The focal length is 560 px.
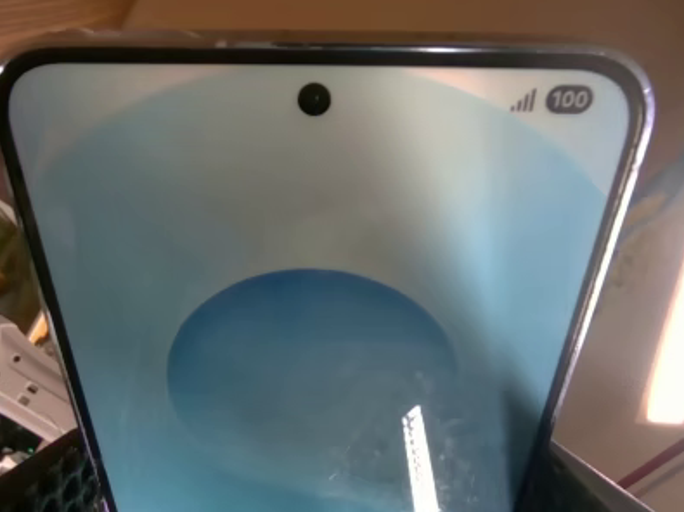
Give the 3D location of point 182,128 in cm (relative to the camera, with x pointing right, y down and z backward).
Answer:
(-1.8, -1.5, -6.4)

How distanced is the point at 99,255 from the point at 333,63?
0.038 metres

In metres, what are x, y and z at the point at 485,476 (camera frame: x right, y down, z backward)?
(0.023, 0.035, -0.091)

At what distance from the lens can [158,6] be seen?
0.811m

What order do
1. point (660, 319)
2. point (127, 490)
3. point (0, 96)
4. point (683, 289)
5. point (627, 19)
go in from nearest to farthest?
point (0, 96) → point (127, 490) → point (627, 19) → point (683, 289) → point (660, 319)

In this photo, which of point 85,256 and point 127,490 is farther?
point 127,490

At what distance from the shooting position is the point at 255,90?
0.203ft

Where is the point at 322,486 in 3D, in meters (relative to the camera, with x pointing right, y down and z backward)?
(-0.003, 0.038, -0.093)

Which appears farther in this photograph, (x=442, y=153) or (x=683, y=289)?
(x=683, y=289)

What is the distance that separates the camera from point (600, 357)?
207.6 centimetres

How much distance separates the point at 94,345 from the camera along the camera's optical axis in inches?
3.08

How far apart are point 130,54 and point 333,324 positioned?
41mm

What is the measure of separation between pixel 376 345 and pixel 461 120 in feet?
0.106

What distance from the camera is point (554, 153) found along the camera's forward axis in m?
0.064

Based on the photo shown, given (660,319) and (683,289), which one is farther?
(660,319)

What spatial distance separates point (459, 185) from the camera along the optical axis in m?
0.067

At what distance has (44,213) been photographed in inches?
2.70

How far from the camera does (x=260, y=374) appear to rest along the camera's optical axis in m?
0.081

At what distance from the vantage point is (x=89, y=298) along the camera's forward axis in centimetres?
7.5

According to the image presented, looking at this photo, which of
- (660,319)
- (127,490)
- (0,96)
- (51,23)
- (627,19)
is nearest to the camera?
(0,96)

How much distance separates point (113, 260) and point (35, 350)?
43.4cm

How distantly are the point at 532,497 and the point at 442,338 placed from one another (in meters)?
0.033
